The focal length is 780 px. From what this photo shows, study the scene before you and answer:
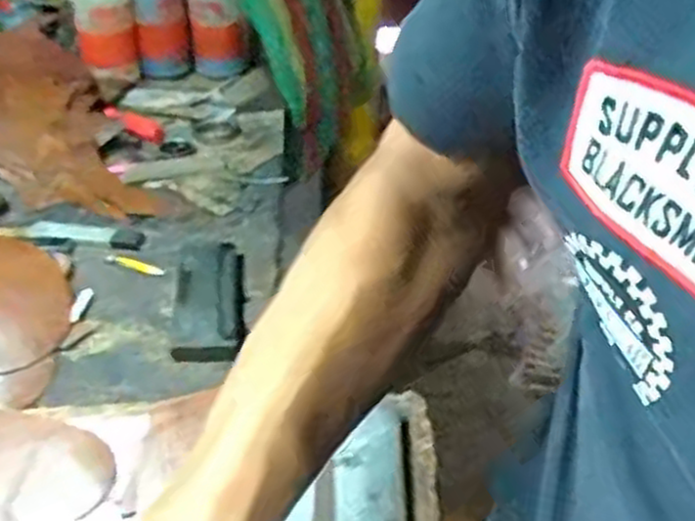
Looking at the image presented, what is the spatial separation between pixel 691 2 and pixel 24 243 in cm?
65.3

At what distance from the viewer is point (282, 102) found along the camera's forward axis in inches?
40.56

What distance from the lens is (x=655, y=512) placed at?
10.30 inches

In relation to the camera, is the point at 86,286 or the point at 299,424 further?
the point at 86,286

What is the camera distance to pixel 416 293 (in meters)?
0.374

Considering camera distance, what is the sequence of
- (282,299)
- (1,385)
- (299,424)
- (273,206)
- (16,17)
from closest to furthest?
1. (299,424)
2. (282,299)
3. (1,385)
4. (273,206)
5. (16,17)

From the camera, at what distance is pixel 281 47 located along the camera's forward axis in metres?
1.046

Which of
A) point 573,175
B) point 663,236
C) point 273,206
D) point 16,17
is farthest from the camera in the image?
point 16,17

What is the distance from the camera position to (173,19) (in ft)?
3.566

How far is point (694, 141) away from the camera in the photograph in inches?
7.91

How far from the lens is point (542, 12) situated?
23.3cm

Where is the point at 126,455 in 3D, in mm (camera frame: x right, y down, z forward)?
(-137, 121, 488)

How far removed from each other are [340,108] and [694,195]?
3.447 ft

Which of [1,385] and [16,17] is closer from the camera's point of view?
[1,385]

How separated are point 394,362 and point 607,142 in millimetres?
178

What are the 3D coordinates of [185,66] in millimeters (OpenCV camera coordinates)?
(-233, -278, 1125)

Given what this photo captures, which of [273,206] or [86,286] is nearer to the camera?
[86,286]

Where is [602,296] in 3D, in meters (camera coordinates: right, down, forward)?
(0.079, 0.011, 0.243)

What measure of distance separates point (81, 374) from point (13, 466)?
0.378 ft

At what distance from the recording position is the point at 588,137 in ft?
0.752

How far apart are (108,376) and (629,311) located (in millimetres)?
459

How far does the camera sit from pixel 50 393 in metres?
0.584
